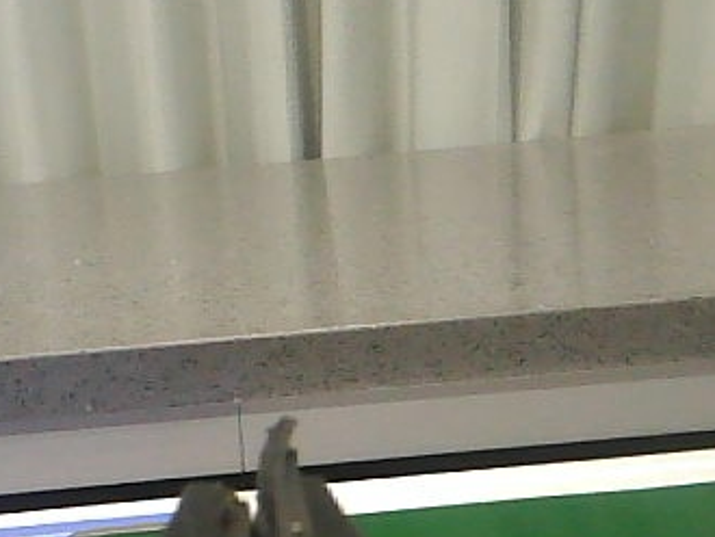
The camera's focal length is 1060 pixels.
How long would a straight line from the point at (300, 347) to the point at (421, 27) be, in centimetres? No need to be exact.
Around 67 centimetres
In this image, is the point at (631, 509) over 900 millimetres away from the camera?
No
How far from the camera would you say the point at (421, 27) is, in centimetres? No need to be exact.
Around 119 centimetres
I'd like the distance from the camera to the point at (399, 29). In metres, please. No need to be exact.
Around 1.20 metres
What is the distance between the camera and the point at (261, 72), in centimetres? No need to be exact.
Around 120 centimetres
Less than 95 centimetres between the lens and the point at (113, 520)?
Yes
